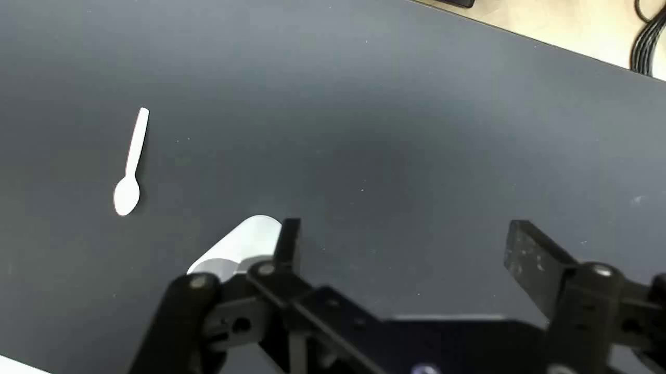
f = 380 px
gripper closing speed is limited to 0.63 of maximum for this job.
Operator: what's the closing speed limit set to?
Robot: 0.63 of maximum
Operator: Next, the distance between the point at <250, 239> and the spot at <106, 18>. No need to be exact.
Robot: 31 cm
Operator: Along the viewing direction, how far away is the point at <250, 239>? No need to be exact.
Robot: 42 cm
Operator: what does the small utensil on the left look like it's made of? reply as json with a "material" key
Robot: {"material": "plastic"}
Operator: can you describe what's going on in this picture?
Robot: a dark gripper with two open jaws is held over a dark grey surface. a small white spoon lies on the left, and a rounded white object sits partly hidden behind the left jaw. a light wood-coloured area with a coiled black cable shows at the top right.
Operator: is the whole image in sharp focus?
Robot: no, the gripper parts close to the camera look a bit blurry while the surface beyond is clearer.
